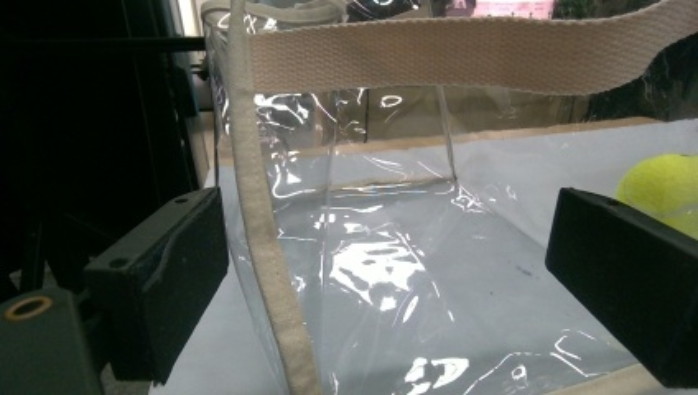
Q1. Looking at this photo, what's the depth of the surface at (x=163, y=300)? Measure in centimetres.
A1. 6.6 centimetres

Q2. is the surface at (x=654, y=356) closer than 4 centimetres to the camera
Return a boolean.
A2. false

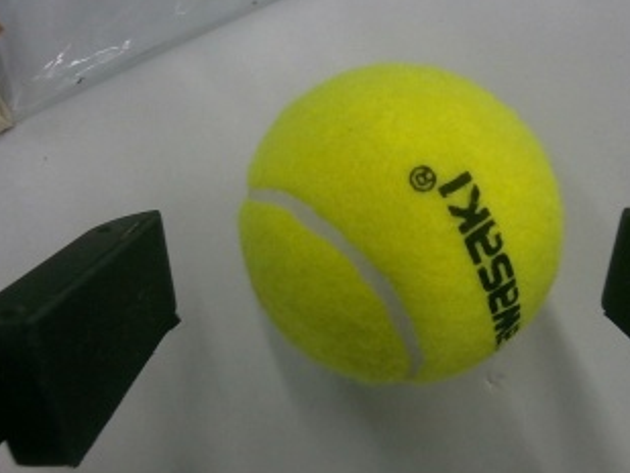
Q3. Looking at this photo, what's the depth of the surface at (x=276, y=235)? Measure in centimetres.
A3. 7.9 centimetres

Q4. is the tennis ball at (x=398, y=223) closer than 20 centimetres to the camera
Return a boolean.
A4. true

